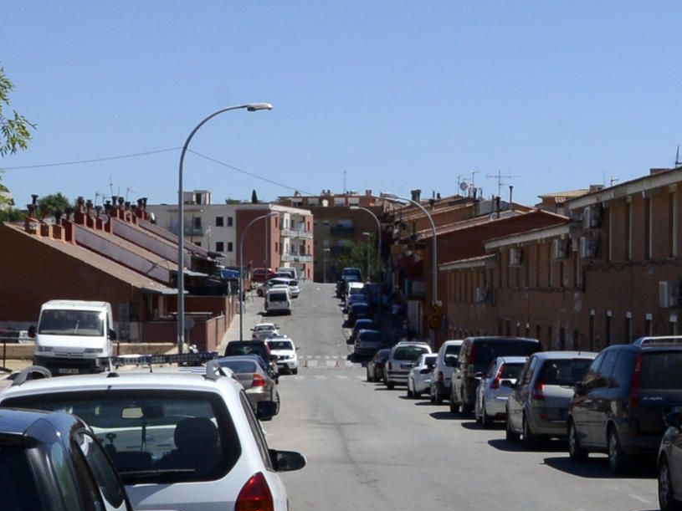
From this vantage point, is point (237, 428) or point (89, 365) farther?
point (89, 365)

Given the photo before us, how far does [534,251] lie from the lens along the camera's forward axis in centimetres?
5165

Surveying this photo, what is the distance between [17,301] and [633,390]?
2203 inches

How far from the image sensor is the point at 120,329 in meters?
67.7

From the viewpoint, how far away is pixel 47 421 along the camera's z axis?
454 centimetres

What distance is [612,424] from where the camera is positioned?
56.7 feet

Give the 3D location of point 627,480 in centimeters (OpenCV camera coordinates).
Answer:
(378, 297, 1699)

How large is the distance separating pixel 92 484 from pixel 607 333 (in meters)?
35.6

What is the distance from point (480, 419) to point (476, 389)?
2.10 metres

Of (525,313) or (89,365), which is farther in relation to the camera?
(525,313)

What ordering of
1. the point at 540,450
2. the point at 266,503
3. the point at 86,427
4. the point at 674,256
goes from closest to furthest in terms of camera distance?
the point at 86,427, the point at 266,503, the point at 540,450, the point at 674,256

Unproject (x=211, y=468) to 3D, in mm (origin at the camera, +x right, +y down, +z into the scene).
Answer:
(-679, 1118, 6728)

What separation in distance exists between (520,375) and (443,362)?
12940 mm

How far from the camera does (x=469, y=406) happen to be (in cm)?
3033

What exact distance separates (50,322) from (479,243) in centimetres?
4353

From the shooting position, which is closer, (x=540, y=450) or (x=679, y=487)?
(x=679, y=487)

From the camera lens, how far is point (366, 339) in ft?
239

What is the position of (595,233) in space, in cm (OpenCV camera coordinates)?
(786, -67, 3968)

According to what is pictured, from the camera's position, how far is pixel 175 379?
7097mm

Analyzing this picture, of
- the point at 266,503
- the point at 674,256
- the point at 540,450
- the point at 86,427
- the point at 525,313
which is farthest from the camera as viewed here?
the point at 525,313

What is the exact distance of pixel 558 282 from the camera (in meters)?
46.7

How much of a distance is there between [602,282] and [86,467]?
3586 centimetres

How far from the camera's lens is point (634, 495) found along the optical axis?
15.4 metres
